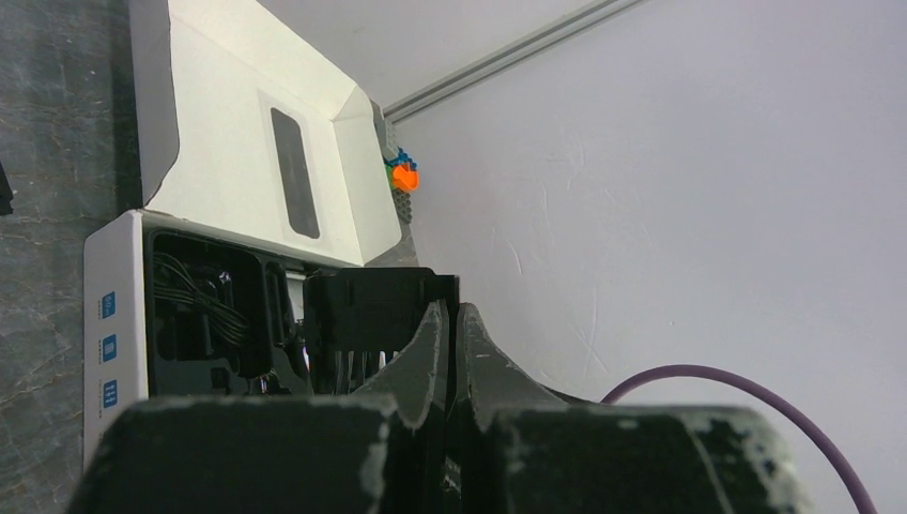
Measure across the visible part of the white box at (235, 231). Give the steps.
Actual size: about 29.1 cm
Edge pixels: (97, 231), (399, 231)
Apparent size = 399 - 97 = 302 px
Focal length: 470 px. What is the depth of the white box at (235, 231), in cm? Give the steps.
Distance = focal length * actual size / apparent size = 470 * 29.1 / 302 = 45.3 cm
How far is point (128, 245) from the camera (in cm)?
30.4
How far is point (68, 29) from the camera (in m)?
0.38
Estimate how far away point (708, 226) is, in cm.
68.7
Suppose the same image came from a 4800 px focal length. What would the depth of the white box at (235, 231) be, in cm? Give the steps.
Distance = focal length * actual size / apparent size = 4800 * 29.1 / 302 = 462.5 cm
